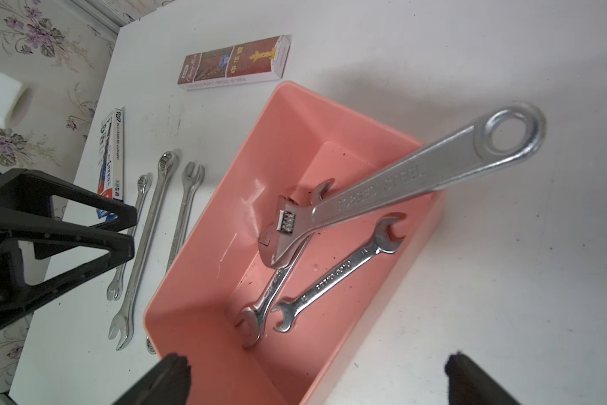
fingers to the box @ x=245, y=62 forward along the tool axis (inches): 14.0
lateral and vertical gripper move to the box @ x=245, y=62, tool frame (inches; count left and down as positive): (3.4, -3.0)
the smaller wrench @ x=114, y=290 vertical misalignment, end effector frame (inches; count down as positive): 7.8
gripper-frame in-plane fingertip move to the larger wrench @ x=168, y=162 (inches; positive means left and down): (8.2, 1.9)
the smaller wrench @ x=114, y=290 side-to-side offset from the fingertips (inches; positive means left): 11.0
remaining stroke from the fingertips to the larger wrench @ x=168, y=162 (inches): 13.4
